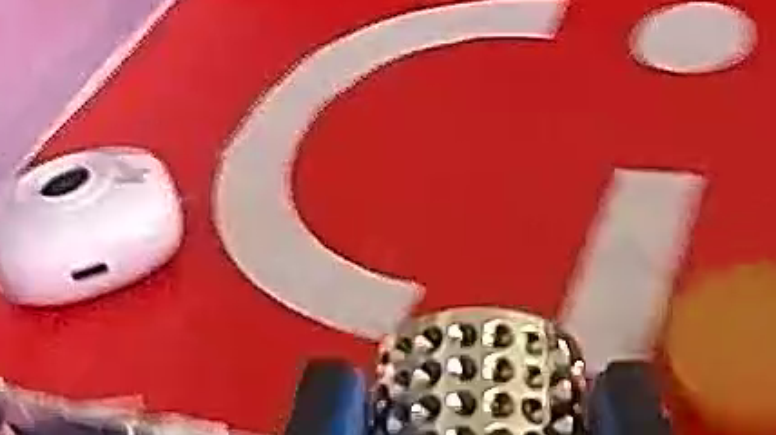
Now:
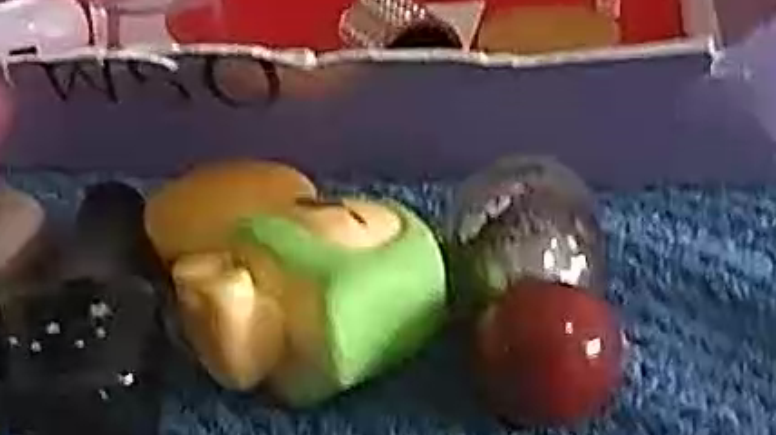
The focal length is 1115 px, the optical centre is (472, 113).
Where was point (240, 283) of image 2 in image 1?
out of view
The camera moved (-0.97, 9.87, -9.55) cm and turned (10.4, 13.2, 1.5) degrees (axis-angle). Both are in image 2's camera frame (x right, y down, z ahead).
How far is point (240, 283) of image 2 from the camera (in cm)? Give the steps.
In image 1: out of view, so can't triangulate
Depth: about 18.4 cm
